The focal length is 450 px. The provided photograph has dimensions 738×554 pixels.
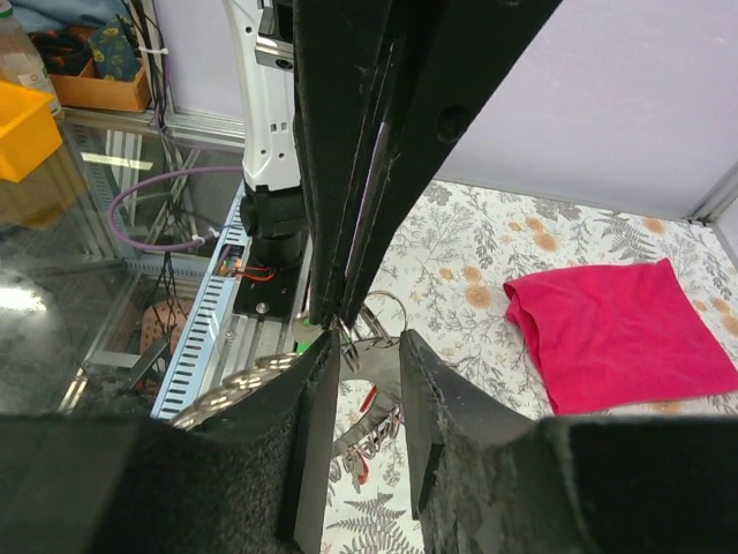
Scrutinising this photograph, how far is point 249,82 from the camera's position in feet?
1.321

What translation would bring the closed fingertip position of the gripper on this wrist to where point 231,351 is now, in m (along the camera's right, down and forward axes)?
(-0.163, 0.061, 0.369)

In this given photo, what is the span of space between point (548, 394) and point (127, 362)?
486 mm

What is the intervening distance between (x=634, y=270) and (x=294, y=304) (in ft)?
1.703

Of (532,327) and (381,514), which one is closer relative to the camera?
(381,514)

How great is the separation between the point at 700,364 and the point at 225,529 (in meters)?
0.714

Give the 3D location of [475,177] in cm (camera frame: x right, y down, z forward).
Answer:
(19.5, -19.9, 85.6)

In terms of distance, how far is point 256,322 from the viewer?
54.8 centimetres

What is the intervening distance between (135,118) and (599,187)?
0.841 m

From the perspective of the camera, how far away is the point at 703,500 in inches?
1.20

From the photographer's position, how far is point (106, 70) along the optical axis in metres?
0.753

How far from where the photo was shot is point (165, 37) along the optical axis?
69.0 centimetres

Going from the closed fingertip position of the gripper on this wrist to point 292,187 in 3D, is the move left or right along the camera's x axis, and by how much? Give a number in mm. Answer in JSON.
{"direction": "left", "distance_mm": 86}

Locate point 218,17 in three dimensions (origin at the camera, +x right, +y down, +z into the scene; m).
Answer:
(-0.230, -0.393, 0.665)

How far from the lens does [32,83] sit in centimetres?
64.6

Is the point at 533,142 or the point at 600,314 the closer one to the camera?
the point at 600,314

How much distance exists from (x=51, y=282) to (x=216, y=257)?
192 millimetres

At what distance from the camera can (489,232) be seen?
2.346 feet

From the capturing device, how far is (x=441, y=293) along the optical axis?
24.46 inches

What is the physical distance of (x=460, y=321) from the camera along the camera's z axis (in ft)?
1.956

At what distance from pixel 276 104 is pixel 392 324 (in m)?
0.293

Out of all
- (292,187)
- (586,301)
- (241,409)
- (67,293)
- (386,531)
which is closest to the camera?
(241,409)

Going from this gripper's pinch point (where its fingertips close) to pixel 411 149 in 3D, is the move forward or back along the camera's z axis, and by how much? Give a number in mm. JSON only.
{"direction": "back", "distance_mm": 38}

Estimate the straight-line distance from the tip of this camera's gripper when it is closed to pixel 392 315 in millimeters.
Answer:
438

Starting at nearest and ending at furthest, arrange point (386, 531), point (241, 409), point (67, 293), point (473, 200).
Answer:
point (241, 409), point (386, 531), point (67, 293), point (473, 200)

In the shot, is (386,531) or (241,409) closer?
(241,409)

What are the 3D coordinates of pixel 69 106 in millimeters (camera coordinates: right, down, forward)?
(-499, -289, 734)
